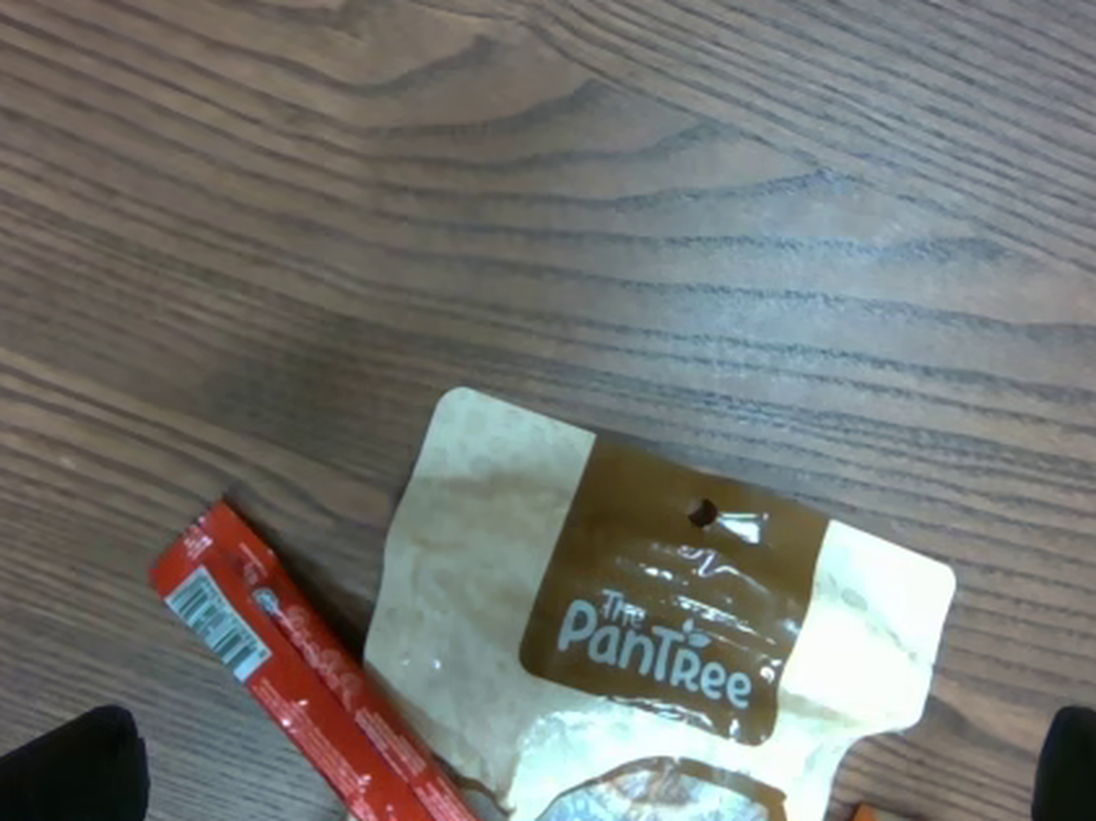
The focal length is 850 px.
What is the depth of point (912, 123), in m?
0.222
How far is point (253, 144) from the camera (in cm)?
22.1
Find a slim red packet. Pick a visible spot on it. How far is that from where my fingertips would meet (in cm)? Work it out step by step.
Where the fingertips would meet: pixel (568, 756), depth ~ 9.5 cm
Slim red packet: pixel (224, 585), depth ~ 23.2 cm
Ahead = object depth - fingertip depth = 23.2 - 9.5 = 13.7 cm
Right of the fingertips ~ -9.6 cm
Down from the fingertips ~ 0.2 cm
Total distance = sqrt(ahead**2 + right**2 + down**2) = sqrt(13.7**2 + (-9.6)**2 + 0.2**2) = 16.7 cm
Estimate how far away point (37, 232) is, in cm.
22.4
